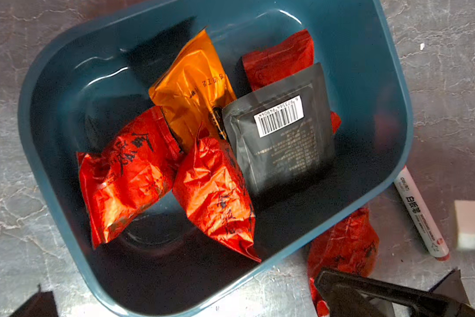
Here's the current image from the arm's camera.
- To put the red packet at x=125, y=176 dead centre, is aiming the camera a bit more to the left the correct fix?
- Yes.
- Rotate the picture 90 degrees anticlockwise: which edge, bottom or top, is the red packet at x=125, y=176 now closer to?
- Bottom.
